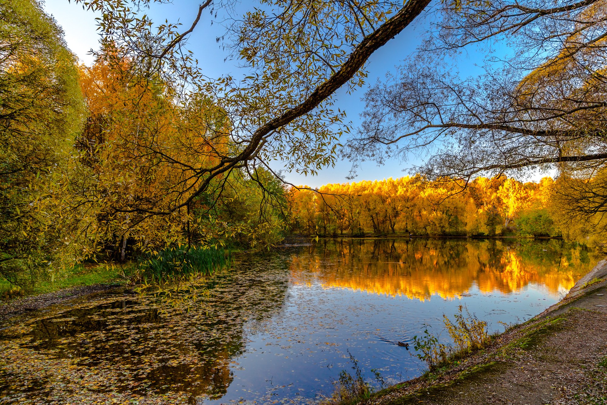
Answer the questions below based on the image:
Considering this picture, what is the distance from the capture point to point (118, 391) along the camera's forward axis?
504 cm

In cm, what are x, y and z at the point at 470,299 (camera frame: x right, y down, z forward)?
(646, 373, 1171)

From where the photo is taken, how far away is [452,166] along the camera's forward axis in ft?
25.0

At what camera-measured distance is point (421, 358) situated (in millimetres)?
6043

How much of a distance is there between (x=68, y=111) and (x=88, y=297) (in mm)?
6932

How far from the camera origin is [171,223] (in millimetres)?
3971

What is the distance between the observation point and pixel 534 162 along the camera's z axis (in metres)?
6.81

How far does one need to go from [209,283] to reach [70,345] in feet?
22.6

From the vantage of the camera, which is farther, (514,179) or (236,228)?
(514,179)

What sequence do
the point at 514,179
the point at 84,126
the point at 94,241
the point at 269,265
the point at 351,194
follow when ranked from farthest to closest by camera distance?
the point at 269,265, the point at 84,126, the point at 514,179, the point at 94,241, the point at 351,194

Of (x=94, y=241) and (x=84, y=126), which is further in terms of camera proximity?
(x=84, y=126)

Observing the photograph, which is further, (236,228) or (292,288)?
(292,288)

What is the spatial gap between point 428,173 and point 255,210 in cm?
1939

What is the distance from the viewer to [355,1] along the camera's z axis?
345 centimetres

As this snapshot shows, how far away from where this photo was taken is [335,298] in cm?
1182

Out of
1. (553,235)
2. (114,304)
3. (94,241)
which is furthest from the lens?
(553,235)

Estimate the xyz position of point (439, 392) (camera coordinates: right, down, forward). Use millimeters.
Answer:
(1739, 2422, 3867)

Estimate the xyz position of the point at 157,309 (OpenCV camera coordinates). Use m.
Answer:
(-4.87, 3.57, 10.12)

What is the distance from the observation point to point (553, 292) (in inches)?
503

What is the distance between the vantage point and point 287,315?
977 cm

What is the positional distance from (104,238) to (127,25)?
2.48m

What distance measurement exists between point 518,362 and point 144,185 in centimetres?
591

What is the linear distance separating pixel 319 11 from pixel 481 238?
5428cm
